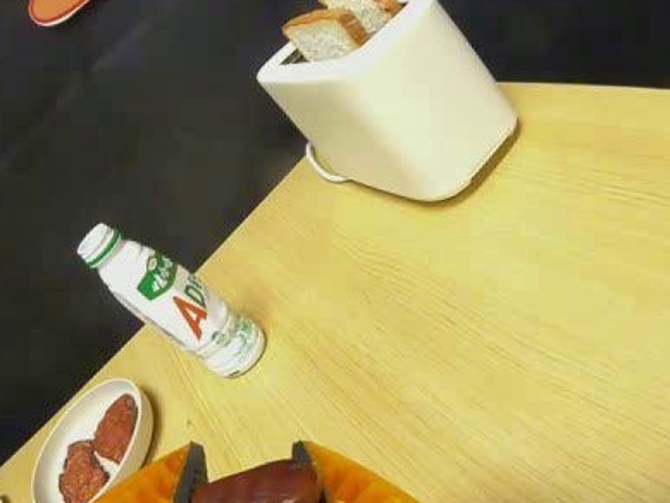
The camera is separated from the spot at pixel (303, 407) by 0.388 m.
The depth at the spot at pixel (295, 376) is 0.421 m.
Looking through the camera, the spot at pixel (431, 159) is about 0.394 m away.
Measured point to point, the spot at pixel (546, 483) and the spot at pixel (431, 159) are 0.260 m apart.
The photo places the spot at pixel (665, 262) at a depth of 0.269 m.
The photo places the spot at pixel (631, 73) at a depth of 0.768 m.
